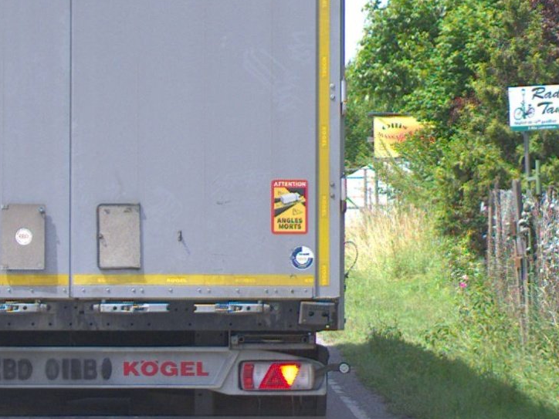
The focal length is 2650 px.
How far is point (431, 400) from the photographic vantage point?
20.2 meters

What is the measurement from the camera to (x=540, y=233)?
27.0 meters

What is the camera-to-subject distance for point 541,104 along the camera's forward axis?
27065mm

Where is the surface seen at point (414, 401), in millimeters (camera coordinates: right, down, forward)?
(1054, 1495, 20729)

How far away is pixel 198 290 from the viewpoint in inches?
475

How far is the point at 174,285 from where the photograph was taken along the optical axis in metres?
12.0

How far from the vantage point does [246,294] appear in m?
12.1

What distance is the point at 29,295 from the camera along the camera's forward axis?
1209cm

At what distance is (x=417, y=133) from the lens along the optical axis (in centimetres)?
6419

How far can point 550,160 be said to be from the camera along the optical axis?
32.5 metres
